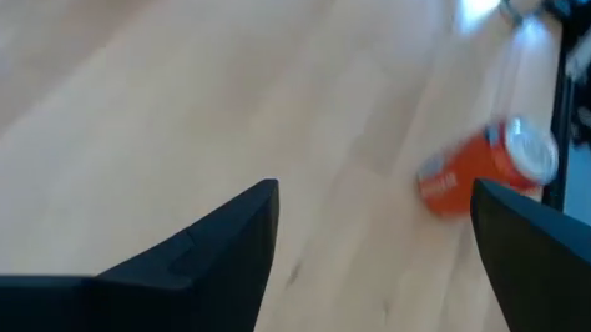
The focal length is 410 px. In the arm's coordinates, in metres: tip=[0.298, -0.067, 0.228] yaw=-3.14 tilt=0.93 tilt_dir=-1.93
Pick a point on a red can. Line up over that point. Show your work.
Red can: pixel (506, 154)
Going straight down, the gripper lands at: (214, 289)
Error right in the image ≈ 0.186 m
Error up in the image ≈ 0.094 m
Image right, in the arm's axes = (cos(yaw), sin(yaw)) = (cos(-3.14), sin(-3.14)) = (-1.000, -0.002)
Image up, in the arm's axes = (-sin(yaw), cos(yaw)) = (0.002, -1.000)
Move = error right · image right + error up · image up = 0.186 · (-1.000, -0.002) + 0.094 · (0.002, -1.000) = (-0.186, -0.094) m
Target = tip + move = (0.298, -0.067) + (-0.186, -0.094) = (0.112, -0.161) m
Distance to move = √((-0.186)² + (-0.094)²) = 0.208 m
Lined up to begin with (within 0.02 m)? 0.208 ≥ 0.02, so no
